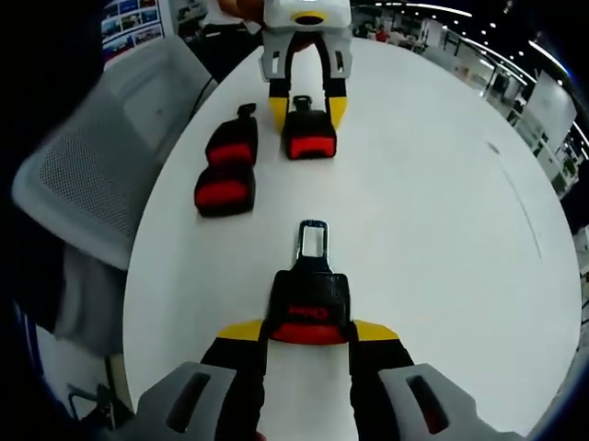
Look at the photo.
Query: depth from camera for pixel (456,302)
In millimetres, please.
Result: Approx. 125 millimetres.
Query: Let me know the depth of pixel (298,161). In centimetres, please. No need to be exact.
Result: Approx. 20 centimetres.
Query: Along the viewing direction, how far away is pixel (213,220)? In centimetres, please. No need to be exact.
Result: Approx. 17 centimetres.
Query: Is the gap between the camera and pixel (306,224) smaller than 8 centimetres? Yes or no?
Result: No.
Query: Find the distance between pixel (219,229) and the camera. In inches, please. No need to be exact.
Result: Approx. 6 inches.
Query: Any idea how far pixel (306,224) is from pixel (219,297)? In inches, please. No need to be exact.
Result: Approx. 4 inches.
